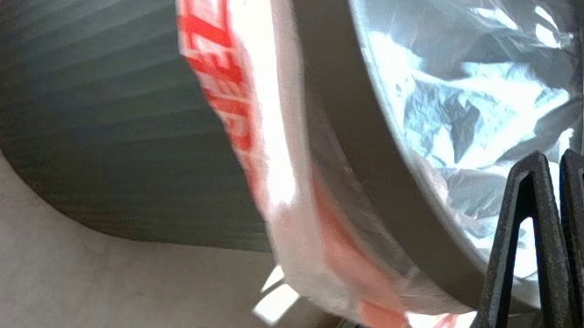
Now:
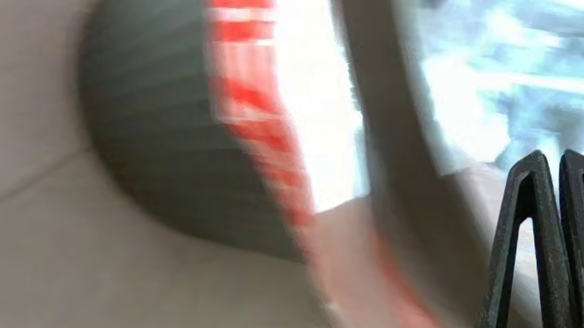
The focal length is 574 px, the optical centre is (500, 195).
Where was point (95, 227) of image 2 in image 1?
[12, 233]
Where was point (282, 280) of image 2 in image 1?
[208, 278]
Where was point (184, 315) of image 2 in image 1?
[108, 320]
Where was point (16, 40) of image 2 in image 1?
out of view
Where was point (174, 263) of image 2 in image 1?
[96, 269]
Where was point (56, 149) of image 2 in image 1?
out of view
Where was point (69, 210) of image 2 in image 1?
out of view
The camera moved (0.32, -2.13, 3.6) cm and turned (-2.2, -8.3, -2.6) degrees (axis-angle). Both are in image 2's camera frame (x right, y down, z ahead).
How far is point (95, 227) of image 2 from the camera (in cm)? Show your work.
Match in image 1: (12, 233)
Lens distortion: small
Without the rotation = (12, 233) rotated by (2.2, 8.3, 2.6) degrees = (140, 190)
Shift in x = 140 - 95 = 45 px
Pixels from centre = 140 - 500 = -360 px
Depth = (focal length × move right - pixels from centre × move ahead) / shift = (574 × 0.32 - (-360) × 3.6) / 45 = (183.68 - (-1296)) / 45 = 1479.68 / 45 = 32.9 cm
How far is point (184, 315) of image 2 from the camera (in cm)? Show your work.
Match in image 1: (108, 320)
Lens distortion: small
Without the rotation = (108, 320) rotated by (2.2, 8.3, 2.6) degrees = (218, 273)
Shift in y = 273 - 315 = -42 px
Pixels from centre = 273 - 195 = 78 px
Depth = (focal length × move down - pixels from centre × move ahead) / shift = (574 × (-2.13) - 78 × 3.6) / (-42) = (-1222.62 - 280.8) / (-42) = -1503.42 / (-42) = 35.8 cm
